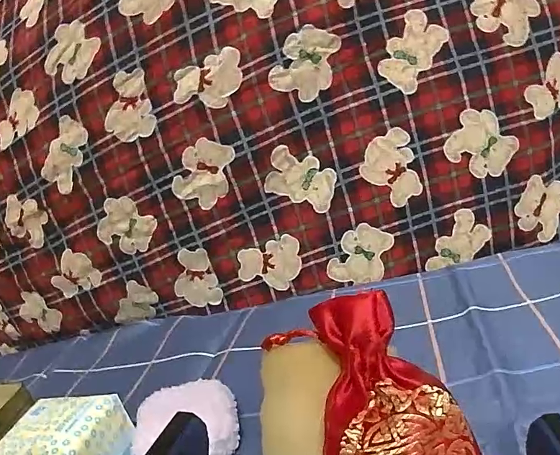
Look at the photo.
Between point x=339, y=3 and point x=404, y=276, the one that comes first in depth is point x=339, y=3.
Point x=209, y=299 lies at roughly 50 centimetres from the camera.
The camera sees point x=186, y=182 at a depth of 46 centimetres.
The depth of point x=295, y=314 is 42 centimetres.
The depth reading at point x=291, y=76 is 41 centimetres.
